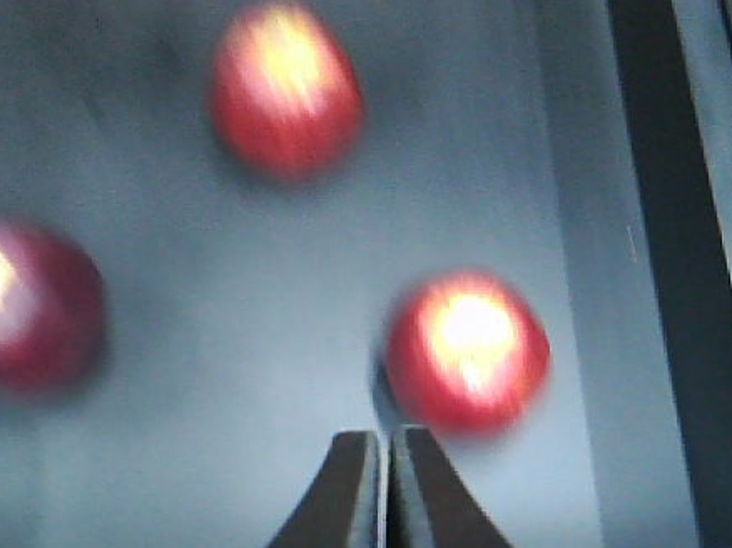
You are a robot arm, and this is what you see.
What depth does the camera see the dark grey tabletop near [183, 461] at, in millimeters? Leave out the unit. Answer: 374
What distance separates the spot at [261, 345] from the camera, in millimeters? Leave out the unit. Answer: 396
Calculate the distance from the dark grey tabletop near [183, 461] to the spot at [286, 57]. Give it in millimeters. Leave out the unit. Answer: 194
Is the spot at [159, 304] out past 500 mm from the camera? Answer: Nope
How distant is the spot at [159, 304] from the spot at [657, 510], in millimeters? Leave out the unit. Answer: 251
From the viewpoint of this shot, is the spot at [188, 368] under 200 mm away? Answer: Nope
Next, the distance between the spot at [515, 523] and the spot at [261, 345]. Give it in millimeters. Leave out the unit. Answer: 143
